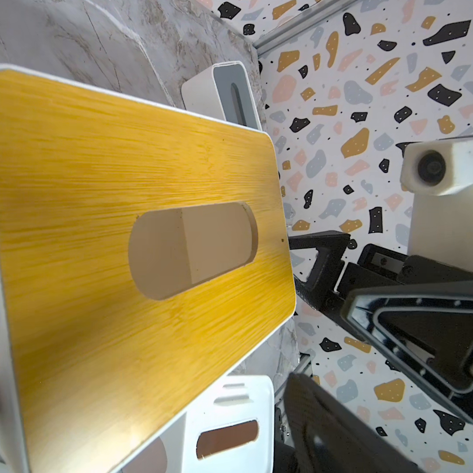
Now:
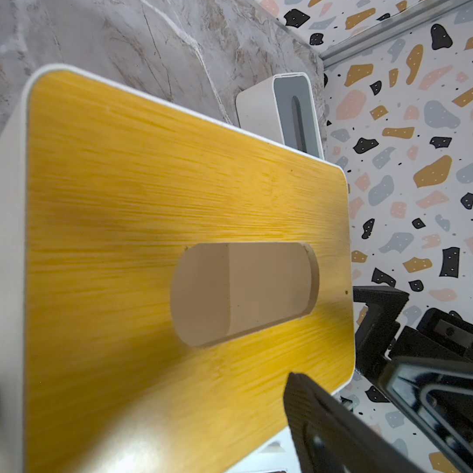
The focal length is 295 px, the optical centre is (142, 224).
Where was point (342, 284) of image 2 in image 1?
[278, 234]
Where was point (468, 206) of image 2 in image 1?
[385, 170]
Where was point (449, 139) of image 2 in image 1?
[365, 114]
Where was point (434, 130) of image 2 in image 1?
[353, 106]
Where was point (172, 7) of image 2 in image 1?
[113, 3]
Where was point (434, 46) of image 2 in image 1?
[347, 32]
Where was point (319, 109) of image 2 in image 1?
[257, 94]
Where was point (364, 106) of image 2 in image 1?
[295, 89]
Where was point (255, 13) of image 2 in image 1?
[191, 7]
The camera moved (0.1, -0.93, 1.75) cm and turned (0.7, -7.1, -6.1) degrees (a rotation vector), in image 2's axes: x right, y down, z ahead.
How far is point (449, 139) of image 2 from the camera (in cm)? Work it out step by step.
In image 1: (365, 114)
Lens distortion: small, but non-square pixels can throw off triangulation
Depth ≈ 52.9 cm
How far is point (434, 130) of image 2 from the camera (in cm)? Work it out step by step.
In image 1: (353, 106)
Lens distortion: small, but non-square pixels can throw off triangulation
Depth ≈ 54.2 cm
